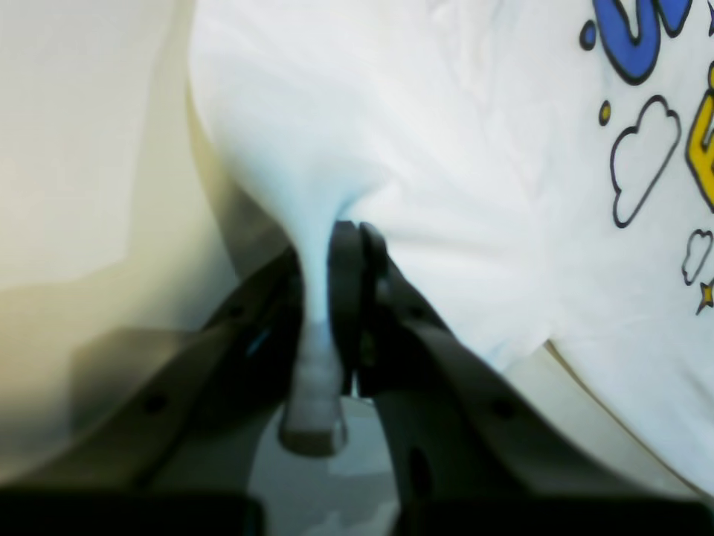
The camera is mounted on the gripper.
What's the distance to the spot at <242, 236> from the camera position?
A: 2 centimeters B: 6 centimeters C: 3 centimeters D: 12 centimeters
D
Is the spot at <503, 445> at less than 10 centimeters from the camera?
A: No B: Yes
B
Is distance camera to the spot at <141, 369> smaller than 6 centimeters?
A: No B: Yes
A
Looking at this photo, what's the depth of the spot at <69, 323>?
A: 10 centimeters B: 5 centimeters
A
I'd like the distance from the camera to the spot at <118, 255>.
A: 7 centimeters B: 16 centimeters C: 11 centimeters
C
